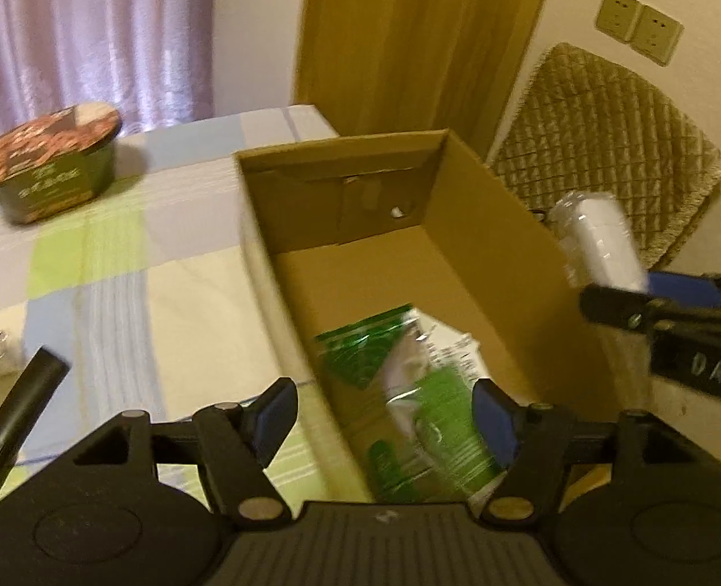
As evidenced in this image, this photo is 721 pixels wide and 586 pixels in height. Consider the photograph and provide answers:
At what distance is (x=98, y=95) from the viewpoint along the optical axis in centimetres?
111.2

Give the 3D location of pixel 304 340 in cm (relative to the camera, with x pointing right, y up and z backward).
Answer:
(-4.9, -4.1, -37.2)

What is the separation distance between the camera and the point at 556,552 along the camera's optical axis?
48 millimetres

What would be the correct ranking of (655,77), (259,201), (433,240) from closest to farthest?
(259,201) → (433,240) → (655,77)

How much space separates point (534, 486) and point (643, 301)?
0.409 ft

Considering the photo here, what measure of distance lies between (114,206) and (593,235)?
0.492 meters

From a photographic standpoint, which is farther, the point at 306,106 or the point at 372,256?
the point at 306,106

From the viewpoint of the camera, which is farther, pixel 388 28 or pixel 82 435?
pixel 388 28

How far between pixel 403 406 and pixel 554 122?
2.217 feet

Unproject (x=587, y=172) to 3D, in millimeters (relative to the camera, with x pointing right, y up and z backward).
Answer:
(403, 215, -664)

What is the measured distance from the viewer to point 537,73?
687 millimetres

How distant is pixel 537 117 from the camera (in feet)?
2.377

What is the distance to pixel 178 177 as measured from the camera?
0.495 meters

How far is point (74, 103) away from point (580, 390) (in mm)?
1546

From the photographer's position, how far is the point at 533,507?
0.195 ft

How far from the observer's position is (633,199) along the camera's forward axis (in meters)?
0.592

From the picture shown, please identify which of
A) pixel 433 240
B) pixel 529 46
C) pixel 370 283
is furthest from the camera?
pixel 529 46

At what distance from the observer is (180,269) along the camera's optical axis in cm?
40.4

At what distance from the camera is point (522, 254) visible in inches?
13.55

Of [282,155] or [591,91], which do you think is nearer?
[282,155]

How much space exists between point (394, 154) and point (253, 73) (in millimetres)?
603

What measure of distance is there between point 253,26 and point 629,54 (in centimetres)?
73.6

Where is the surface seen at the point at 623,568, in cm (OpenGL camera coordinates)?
(3.5, -3.8, -4.1)
